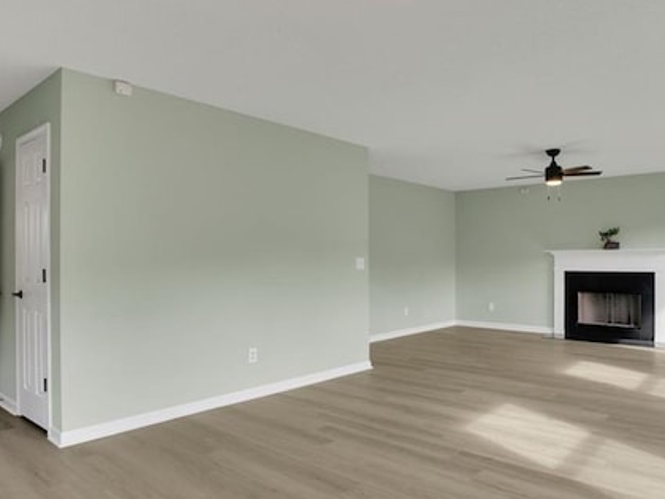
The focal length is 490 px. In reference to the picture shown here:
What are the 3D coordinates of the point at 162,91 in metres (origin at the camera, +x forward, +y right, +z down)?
(3.96, -1.31, -1.22)

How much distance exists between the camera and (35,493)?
2750 mm

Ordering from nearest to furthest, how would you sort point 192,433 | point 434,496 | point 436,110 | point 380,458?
point 434,496 < point 380,458 < point 192,433 < point 436,110

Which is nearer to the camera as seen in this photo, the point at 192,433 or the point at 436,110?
the point at 192,433

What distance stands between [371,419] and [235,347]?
138 centimetres

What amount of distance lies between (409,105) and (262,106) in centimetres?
126

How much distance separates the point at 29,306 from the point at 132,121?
5.35 feet

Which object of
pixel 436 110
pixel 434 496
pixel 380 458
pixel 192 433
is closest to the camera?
pixel 434 496

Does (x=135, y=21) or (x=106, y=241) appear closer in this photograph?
(x=135, y=21)

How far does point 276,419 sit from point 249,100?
102 inches

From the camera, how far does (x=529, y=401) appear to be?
422 cm

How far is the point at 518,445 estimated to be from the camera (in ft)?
10.5

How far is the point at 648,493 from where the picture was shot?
8.19 feet

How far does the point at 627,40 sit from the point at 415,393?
3.28 m

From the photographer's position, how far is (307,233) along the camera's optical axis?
514 cm

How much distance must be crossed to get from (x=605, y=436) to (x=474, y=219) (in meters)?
6.14

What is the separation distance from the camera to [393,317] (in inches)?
312

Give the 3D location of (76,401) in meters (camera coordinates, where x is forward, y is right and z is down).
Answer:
(3.49, -1.74, 1.05)

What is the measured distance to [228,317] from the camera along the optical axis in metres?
4.41

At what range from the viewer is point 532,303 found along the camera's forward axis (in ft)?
27.4

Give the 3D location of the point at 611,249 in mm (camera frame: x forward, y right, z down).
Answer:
(7364, 4320, 2)

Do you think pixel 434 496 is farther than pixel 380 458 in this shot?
No

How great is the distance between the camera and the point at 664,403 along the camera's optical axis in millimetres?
4091
